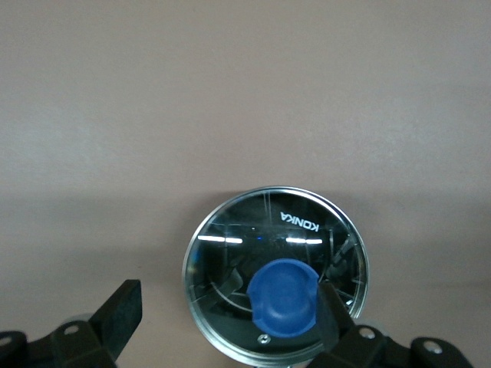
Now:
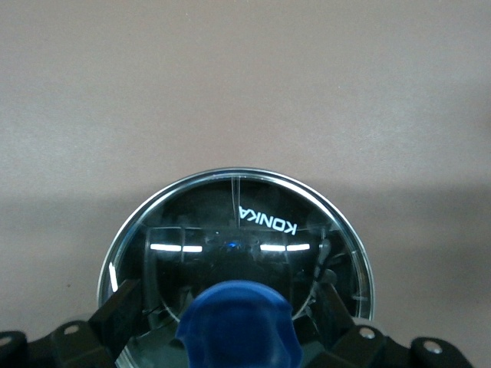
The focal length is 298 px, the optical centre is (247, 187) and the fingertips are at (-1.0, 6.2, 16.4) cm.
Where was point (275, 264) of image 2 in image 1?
[303, 251]
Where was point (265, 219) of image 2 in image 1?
[298, 221]
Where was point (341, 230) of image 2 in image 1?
[348, 229]
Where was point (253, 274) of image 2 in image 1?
[290, 256]
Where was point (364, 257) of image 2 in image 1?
[364, 250]
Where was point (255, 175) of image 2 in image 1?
[291, 190]
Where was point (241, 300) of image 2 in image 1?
[288, 270]
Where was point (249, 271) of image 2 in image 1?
[285, 256]
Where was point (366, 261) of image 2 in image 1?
[365, 253]
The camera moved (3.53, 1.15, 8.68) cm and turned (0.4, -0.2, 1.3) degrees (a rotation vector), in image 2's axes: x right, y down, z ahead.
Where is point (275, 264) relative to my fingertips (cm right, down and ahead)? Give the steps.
Match in image 1: (303, 251)
Lens distortion: small
Without the rotation = (303, 251) rotated by (-0.4, 0.2, -1.3) degrees = (306, 252)
Disparity in x = 306 - 275 = 31 px
Pixels from centre = 306 - 247 = 59 px
Depth = (focal length * move right - pixels from centre * move ahead) / disparity = (298 * 3.53 - 59 * 8.68) / 31 = (1051.94 - 512.12) / 31 = 539.82 / 31 = 17.4 cm
Right of the camera = (x - centre x) * depth / focal length = (275 - 247) * 17.4 / 298 = 1.6 cm
Down from the camera = (y - centre y) * depth / focal length = (264 - 187) * 17.4 / 298 = 4.5 cm
From the fingertips = (right, down, depth) - fingertips = (1.6, 4.5, 17.4) - (-1.0, 6.2, 16.4) = (2.6, -1.7, 1.0) cm
If I closed now, would that point be between the fingertips? maybe
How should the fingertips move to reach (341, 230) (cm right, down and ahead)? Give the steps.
Match in image 1: (348, 229)
Lens distortion: small
Without the rotation = (348, 229) rotated by (-0.4, 0.2, -1.3) degrees = (350, 229)
Disparity in x = 350 - 341 = 9 px, too small to triangulate
Depth by eye: about 18.8 cm
Right of the camera = (x - centre x) * depth / focal length = (341 - 247) * 18.8 / 298 = 5.9 cm
Down from the camera = (y - centre y) * depth / focal length = (230 - 187) * 18.8 / 298 = 2.7 cm
From the fingertips = (right, down, depth) - fingertips = (5.9, 2.7, 18.8) - (-1.0, 6.2, 16.4) = (6.9, -3.5, 2.4) cm
If I closed now, would that point be between the fingertips? no
